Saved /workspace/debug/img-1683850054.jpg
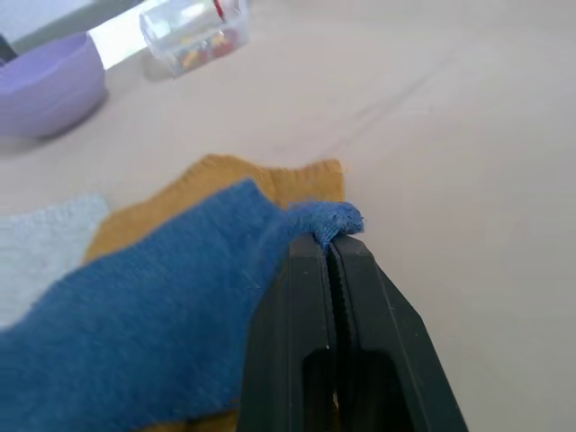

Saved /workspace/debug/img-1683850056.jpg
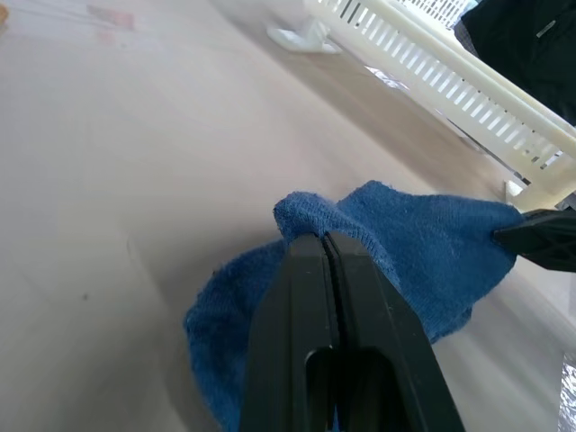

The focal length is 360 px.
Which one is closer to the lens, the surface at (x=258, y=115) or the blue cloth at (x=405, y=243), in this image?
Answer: the blue cloth at (x=405, y=243)
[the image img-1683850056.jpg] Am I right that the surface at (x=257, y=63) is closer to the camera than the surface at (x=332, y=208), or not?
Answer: nope
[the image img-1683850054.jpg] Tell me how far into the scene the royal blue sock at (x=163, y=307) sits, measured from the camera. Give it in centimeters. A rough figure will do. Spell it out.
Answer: twelve centimetres
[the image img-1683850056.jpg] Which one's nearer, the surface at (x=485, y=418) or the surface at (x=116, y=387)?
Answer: the surface at (x=116, y=387)
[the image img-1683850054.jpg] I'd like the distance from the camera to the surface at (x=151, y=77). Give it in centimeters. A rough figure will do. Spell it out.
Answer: thirty-six centimetres
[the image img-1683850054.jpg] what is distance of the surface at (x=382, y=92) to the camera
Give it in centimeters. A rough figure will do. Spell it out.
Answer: twenty-one centimetres
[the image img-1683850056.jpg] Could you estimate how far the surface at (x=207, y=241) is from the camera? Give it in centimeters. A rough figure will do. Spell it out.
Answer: fourteen centimetres
